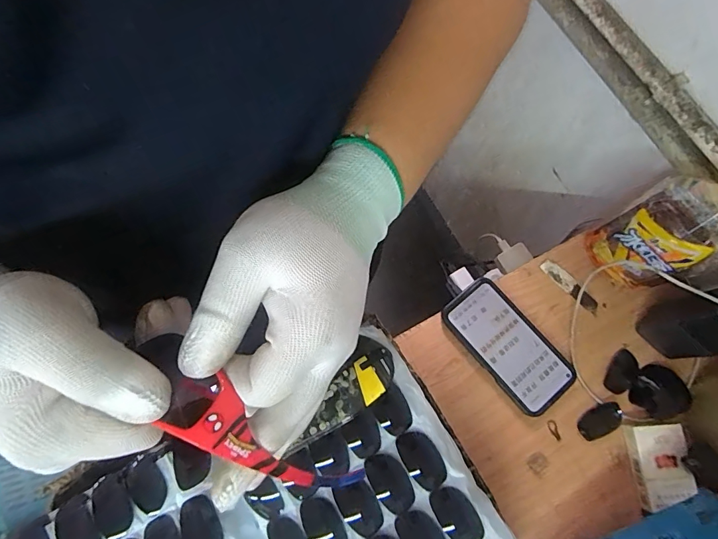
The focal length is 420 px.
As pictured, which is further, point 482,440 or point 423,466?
point 482,440

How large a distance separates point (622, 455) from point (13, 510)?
2.590 feet

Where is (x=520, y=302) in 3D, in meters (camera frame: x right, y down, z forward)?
(0.212, 0.043, 0.548)

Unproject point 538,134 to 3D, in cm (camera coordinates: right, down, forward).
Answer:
(29.6, -22.3, 69.1)

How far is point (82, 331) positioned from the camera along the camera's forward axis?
17.2 centimetres

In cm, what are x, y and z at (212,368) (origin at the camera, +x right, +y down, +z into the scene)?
(-6.5, 4.4, 18.5)

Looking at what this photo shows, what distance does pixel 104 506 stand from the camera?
397 millimetres

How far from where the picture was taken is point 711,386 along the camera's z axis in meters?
0.487

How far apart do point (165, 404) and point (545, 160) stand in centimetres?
70.4

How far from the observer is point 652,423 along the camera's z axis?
1.592 ft

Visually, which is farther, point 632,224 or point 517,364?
point 517,364

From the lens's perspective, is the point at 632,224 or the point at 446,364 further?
the point at 446,364

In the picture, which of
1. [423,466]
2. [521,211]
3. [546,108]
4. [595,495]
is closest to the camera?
[423,466]

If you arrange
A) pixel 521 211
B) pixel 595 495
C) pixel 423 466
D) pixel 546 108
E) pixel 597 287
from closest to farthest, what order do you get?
pixel 423 466, pixel 595 495, pixel 597 287, pixel 546 108, pixel 521 211

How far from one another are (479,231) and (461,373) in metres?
0.635

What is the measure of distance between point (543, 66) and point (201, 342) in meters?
0.638

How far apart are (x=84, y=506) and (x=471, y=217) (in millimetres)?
944

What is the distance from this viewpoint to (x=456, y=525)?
40.2 centimetres

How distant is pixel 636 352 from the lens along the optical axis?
1.725 ft

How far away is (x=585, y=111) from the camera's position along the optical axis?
22.70 inches

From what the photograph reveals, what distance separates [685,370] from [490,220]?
552 millimetres

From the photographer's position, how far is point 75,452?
0.567 feet

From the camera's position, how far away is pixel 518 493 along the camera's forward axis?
47.9cm
